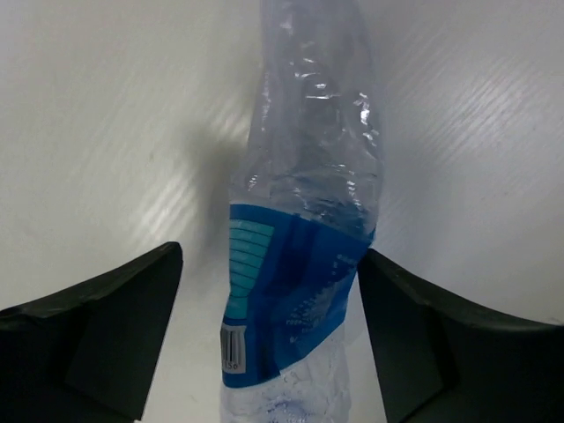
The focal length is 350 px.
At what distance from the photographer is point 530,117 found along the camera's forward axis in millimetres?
169

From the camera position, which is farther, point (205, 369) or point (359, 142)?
point (205, 369)

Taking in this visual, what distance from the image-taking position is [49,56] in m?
0.157

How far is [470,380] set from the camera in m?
0.063

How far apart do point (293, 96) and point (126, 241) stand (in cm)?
11.4

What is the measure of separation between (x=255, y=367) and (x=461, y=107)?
0.152m

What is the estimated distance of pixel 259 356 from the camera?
0.437 ft

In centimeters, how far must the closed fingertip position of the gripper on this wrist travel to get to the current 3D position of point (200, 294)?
6.5

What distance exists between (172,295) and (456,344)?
10.9 cm

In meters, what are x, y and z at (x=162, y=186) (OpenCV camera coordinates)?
(-0.061, -0.014, 0.175)

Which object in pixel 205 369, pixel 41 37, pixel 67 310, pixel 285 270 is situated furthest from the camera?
pixel 205 369

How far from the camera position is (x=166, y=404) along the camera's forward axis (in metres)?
0.213

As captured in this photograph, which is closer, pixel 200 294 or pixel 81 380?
pixel 81 380

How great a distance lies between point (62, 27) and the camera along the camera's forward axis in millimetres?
154

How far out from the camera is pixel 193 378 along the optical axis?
0.209m

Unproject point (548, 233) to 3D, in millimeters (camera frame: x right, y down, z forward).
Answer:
(145, 10, 187)

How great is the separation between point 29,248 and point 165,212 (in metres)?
0.077

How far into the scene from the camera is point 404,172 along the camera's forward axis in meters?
0.175

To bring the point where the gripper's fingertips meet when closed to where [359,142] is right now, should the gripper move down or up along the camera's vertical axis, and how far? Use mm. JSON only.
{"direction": "up", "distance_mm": 51}

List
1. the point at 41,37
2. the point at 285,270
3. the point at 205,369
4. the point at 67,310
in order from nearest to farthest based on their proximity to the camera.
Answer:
the point at 67,310, the point at 285,270, the point at 41,37, the point at 205,369

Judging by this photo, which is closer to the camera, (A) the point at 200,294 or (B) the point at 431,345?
(B) the point at 431,345

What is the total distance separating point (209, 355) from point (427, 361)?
155 millimetres

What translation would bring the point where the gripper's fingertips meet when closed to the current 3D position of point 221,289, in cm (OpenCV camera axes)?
(-2.7, 2.5, 4.3)

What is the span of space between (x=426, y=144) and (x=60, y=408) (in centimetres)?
17.3

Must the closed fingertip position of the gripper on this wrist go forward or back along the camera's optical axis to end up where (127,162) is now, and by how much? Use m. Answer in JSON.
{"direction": "forward", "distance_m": 0.022}

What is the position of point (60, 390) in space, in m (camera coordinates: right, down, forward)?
(-0.047, 0.037, 0.073)

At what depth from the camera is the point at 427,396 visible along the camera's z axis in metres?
0.079
